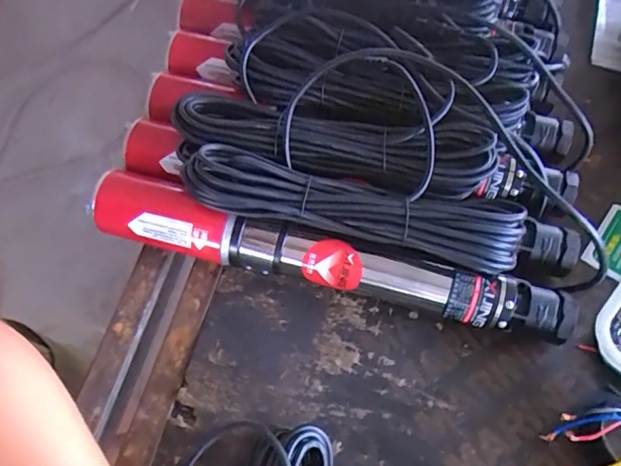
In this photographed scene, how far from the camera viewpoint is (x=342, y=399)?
1.663 feet

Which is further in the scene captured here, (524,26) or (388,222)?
(524,26)

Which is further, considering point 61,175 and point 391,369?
point 61,175

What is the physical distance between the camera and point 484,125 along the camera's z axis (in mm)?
518

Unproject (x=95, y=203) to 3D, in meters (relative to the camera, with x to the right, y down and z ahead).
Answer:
(-0.242, -0.033, 0.550)

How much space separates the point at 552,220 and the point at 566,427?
0.23 m

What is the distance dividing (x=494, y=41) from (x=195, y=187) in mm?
393

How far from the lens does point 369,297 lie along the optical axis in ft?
1.81

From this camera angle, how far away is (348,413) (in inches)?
19.76

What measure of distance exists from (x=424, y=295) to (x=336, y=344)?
0.11 meters

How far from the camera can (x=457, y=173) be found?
521mm

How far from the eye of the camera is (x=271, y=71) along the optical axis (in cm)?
58.3

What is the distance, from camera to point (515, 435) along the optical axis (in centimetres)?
49.3

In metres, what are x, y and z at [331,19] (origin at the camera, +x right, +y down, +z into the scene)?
(0.026, -0.264, 0.600)

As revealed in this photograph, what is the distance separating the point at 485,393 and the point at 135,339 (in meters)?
0.38

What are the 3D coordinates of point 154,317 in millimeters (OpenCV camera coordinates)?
(-191, 104, 598)

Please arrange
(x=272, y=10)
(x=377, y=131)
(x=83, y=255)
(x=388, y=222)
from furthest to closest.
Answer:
1. (x=83, y=255)
2. (x=272, y=10)
3. (x=377, y=131)
4. (x=388, y=222)

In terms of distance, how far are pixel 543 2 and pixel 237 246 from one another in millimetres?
558

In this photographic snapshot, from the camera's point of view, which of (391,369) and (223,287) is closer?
(391,369)

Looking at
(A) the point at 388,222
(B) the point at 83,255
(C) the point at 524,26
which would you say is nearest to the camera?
(A) the point at 388,222

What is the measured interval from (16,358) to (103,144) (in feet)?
5.65

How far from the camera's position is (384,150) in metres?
0.53

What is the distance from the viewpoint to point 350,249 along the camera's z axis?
20.29 inches
